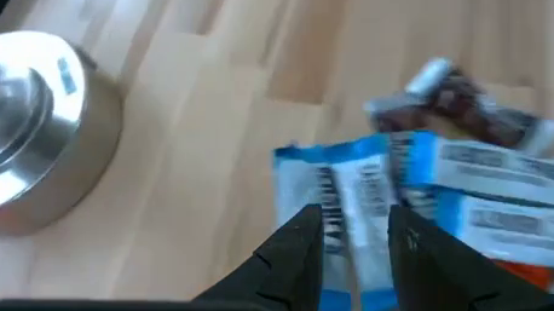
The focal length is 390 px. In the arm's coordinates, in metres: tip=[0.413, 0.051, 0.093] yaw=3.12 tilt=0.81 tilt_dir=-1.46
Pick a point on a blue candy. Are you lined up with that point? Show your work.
Blue candy: at (334, 207)
Going straight down, the gripper lands at: (371, 275)
Gap right in the image ~ -0.018 m
Gap up in the image ~ 0.036 m
Image right, in the arm's axes = (cos(yaw), sin(yaw)) = (cos(3.12), sin(3.12)) = (-1.000, 0.022)
Image up, in the arm's axes = (-sin(yaw), cos(yaw)) = (-0.022, -1.000)
Move = gap right * image right + gap up * image up = -0.018 * (-1.000, 0.022) + 0.036 * (-0.022, -1.000) = (0.017, -0.036) m
Target = tip + move = (0.413, 0.051) + (0.017, -0.036) = (0.430, 0.015) m
Length of the move = sqrt(0.017**2 + (-0.036)**2) = 0.040 m
Lined up (within 0.02 m)? 0.040 >= 0.02, so no
